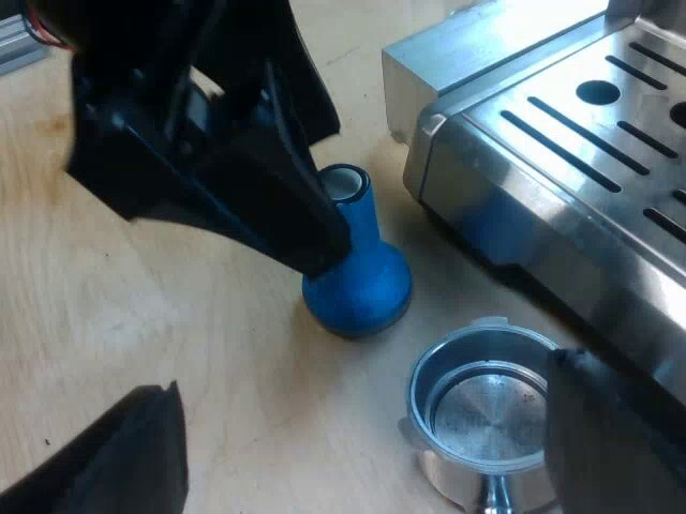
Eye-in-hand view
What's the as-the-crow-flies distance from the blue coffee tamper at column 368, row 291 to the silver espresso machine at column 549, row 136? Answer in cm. 10.1 cm.
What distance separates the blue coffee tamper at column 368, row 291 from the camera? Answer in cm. 28.5 cm.
